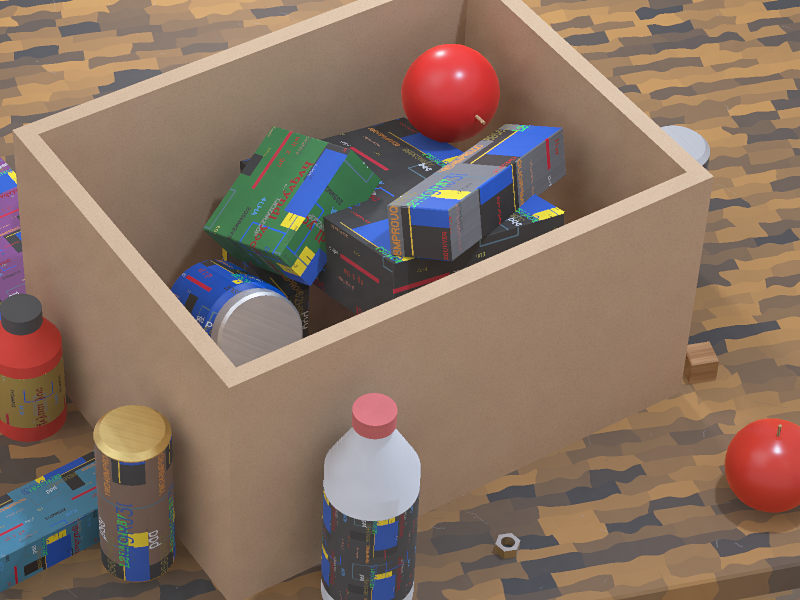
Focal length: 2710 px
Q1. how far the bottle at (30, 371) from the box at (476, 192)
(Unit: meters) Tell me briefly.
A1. A string stretched from the bottle at (30, 371) to the box at (476, 192) would measure 0.35 m.

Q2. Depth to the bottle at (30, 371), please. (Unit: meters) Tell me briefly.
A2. The bottle at (30, 371) appears at a camera distance of 1.97 m.

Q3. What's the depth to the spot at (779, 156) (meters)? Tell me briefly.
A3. From the viewpoint of this photo, the spot at (779, 156) is 2.28 m away.

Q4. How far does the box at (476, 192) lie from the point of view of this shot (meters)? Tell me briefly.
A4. The box at (476, 192) sits 1.90 m from the camera.

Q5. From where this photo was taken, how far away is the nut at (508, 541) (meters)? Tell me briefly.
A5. The depth of the nut at (508, 541) is 1.96 m.

